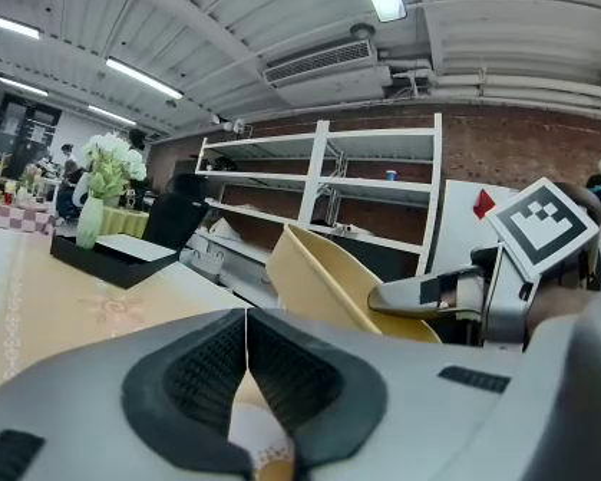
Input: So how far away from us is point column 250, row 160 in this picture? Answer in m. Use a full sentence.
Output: From the lens, point column 250, row 160 is about 3.10 metres away.
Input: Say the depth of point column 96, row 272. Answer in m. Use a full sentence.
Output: In this image, the depth of point column 96, row 272 is roughly 0.31 metres.
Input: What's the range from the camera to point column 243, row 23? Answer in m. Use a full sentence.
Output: The camera sees point column 243, row 23 at a depth of 1.50 metres.
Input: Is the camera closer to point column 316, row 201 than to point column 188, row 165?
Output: Yes.
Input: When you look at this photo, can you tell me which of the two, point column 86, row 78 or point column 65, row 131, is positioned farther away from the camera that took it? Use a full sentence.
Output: Of point column 86, row 78 and point column 65, row 131, the one farther from the camera is point column 65, row 131.
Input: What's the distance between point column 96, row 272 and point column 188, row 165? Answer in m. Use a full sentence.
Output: The segment joining point column 96, row 272 and point column 188, row 165 has a length of 3.59 metres.
